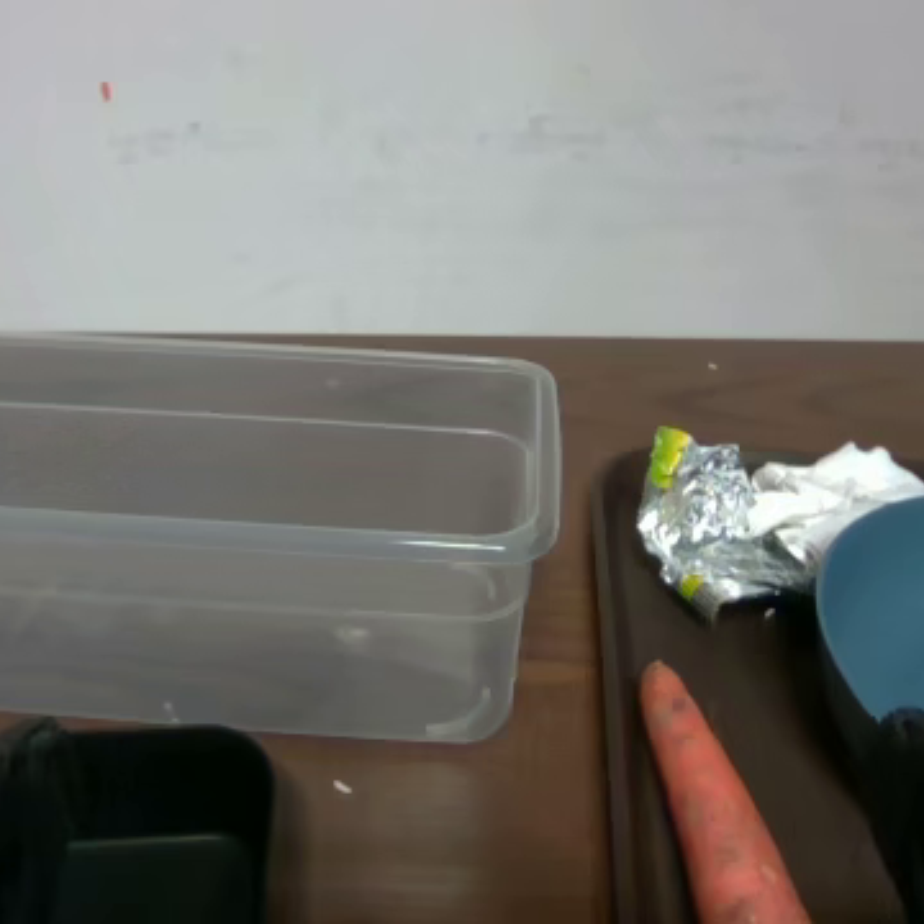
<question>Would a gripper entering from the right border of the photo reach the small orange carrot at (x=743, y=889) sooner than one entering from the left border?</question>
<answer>yes</answer>
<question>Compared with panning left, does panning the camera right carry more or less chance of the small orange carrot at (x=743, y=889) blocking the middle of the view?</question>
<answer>more</answer>
